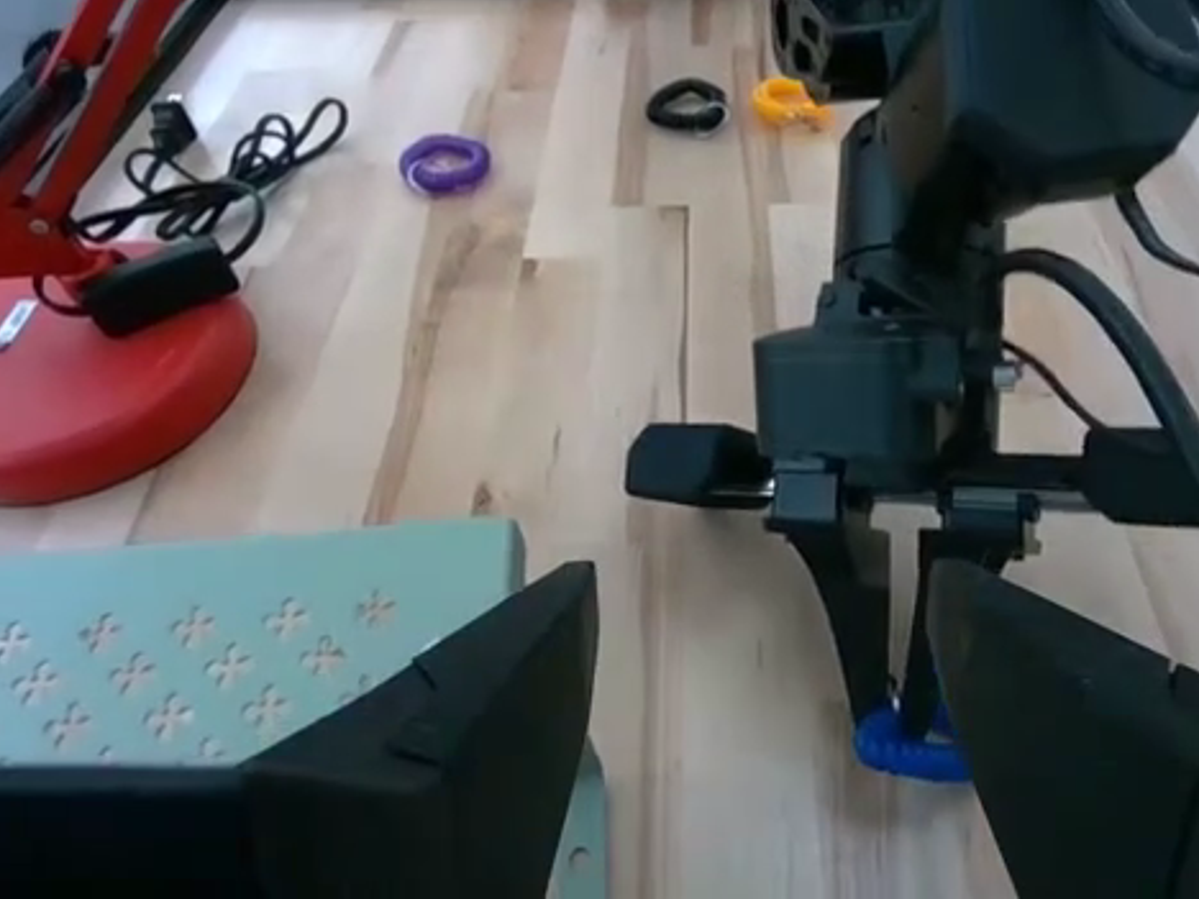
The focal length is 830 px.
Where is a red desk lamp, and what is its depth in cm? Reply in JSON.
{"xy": [67, 372], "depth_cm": 35.7}
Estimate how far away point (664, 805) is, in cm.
26.7
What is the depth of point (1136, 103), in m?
0.188
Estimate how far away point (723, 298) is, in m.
0.416
